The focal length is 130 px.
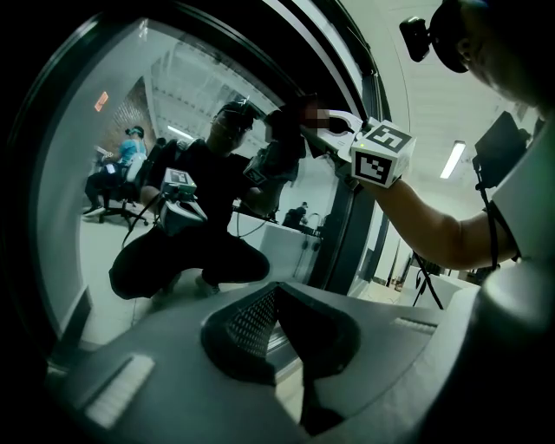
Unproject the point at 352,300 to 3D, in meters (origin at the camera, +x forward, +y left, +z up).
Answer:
(0.066, -0.045, -0.048)

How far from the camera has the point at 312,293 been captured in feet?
0.28

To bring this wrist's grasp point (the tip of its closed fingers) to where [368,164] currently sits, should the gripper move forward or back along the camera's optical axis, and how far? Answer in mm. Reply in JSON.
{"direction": "forward", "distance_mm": 50}

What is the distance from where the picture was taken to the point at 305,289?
9.4cm

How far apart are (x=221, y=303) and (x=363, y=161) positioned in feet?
0.75

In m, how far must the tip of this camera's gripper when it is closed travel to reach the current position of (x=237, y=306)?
0.06

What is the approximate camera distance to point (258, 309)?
0.08 m

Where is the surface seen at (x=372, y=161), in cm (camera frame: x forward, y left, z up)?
(15.2, -13.2, 8.4)

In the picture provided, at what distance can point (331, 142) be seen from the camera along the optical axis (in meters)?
0.20

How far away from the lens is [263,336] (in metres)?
0.08

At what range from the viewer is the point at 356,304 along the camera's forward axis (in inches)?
2.38

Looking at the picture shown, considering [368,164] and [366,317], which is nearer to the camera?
[366,317]

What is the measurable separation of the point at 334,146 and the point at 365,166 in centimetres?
6.4

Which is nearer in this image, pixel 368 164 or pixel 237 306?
pixel 237 306

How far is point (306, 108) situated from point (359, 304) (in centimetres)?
27.4

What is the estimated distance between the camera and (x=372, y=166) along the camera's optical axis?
159 millimetres

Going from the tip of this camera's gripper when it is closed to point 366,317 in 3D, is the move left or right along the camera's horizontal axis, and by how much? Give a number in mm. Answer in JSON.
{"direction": "right", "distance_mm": 34}

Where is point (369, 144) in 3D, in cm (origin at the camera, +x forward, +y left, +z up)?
(14.4, -12.6, 10.7)

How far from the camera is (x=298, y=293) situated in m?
0.09

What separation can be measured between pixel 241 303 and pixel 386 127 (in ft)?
0.91

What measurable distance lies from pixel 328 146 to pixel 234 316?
0.26m

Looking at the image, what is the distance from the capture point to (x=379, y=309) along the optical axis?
52 mm

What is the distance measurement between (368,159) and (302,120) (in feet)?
0.45
